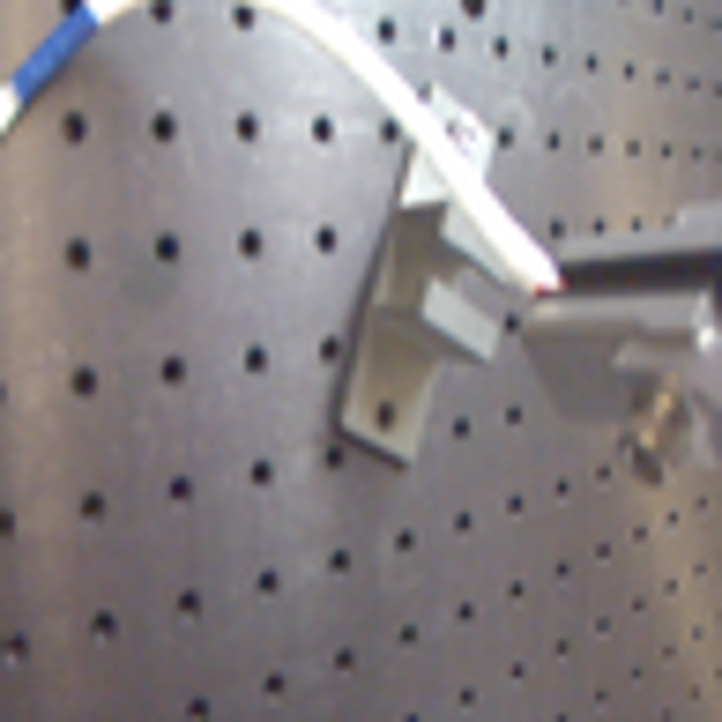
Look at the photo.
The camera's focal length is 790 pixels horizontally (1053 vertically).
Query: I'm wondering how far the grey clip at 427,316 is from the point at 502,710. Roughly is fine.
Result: 13 cm
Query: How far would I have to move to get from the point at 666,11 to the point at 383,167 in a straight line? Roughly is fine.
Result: 17 cm
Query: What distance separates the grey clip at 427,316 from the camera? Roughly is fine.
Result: 22 cm
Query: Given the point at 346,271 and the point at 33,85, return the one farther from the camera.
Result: the point at 346,271
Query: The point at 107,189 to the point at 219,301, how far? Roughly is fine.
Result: 4 cm
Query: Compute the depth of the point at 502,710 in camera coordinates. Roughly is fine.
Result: 28 cm
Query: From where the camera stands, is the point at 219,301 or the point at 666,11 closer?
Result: the point at 219,301
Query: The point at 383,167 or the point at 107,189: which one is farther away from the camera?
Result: the point at 383,167
